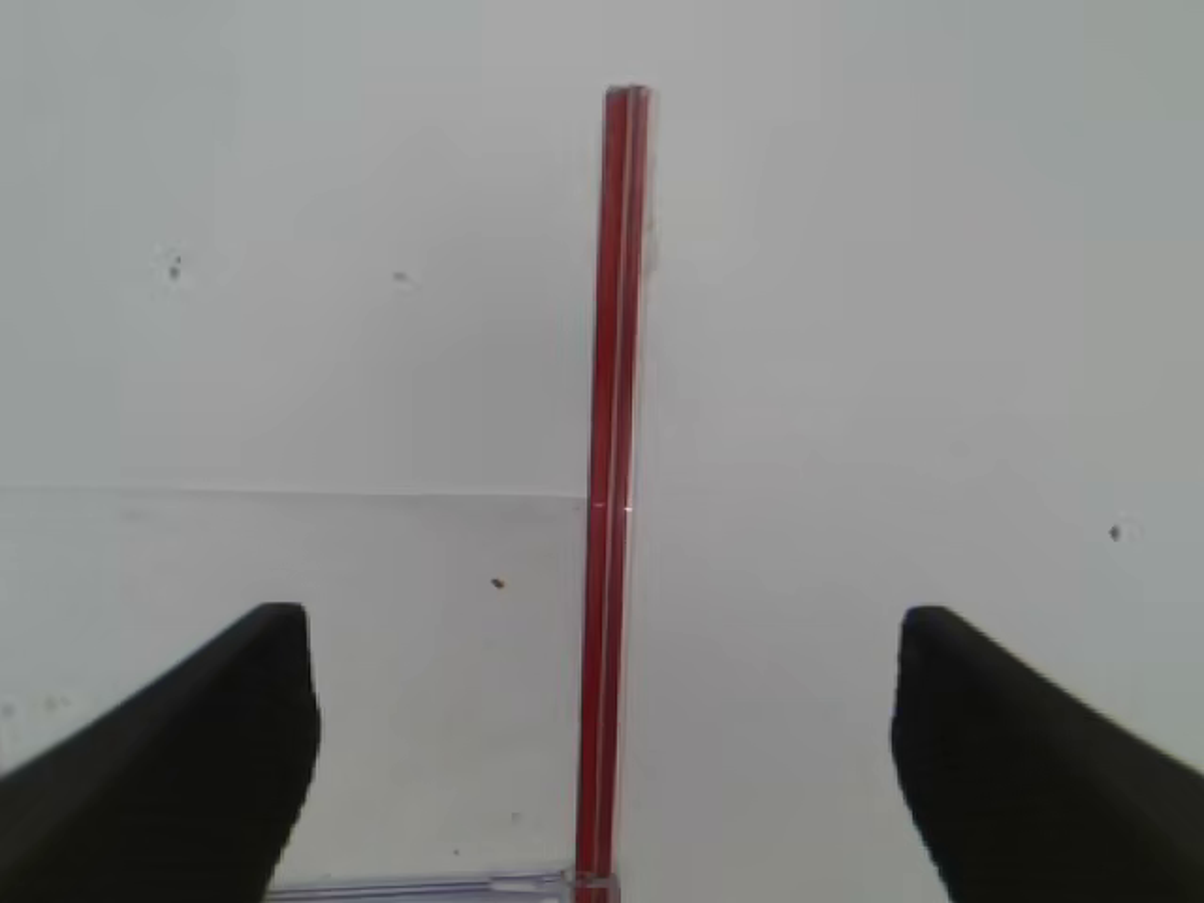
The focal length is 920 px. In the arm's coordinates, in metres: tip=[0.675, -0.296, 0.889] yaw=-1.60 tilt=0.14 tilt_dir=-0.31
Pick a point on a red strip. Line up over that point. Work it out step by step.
Red strip: at (614, 469)
Where the gripper would land: (584, 442)
Offset right in the image ≈ 0.008 m
Offset up in the image ≈ -0.008 m
Image right, in the arm's axes = (cos(yaw), sin(yaw)) = (cos(-1.60), sin(-1.60)) = (-0.029, -1.000)
Image up, in the arm's axes = (-sin(yaw), cos(yaw)) = (1.000, -0.029)
Move = offset right * image right + offset up * image up = 0.008 * (-0.029, -1.000) + (-0.008) * (1.000, -0.029) = (-0.008, -0.008) m
Goal = tip + move = (0.675, -0.296) + (-0.008, -0.008) = (0.667, -0.304) m
Length of the move = sqrt((-0.008)^2 + (-0.008)^2) = 0.011 m
Lined up before moving (within 0.02 m)? 0.011 < 0.02, so yes
